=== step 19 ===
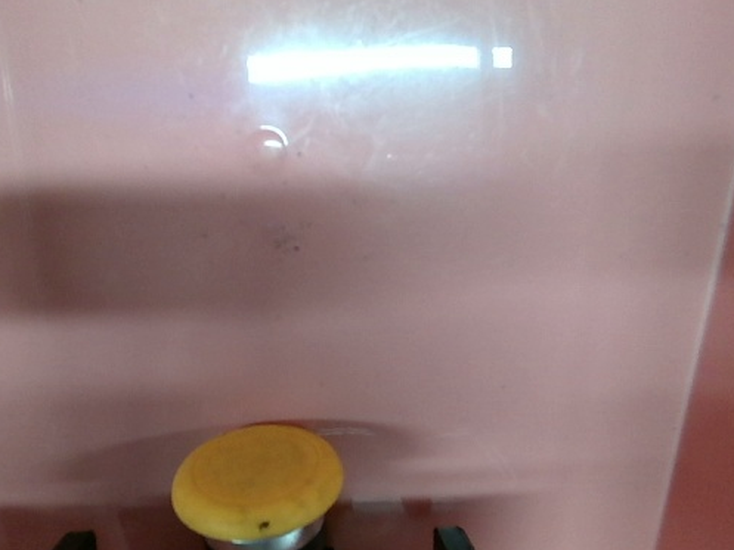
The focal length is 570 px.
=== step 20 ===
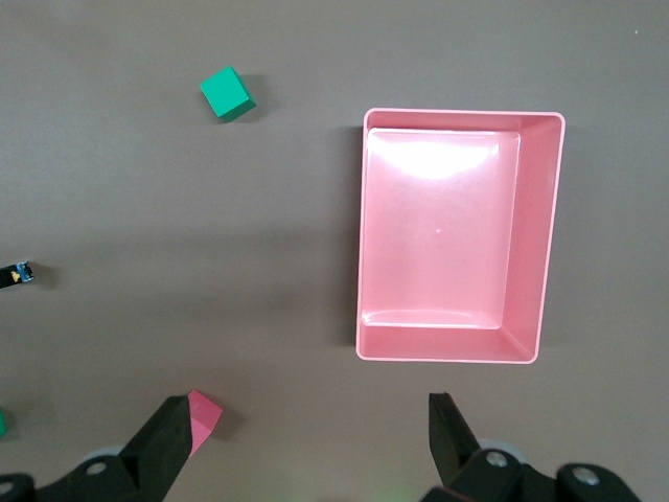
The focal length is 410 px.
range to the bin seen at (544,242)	51 cm
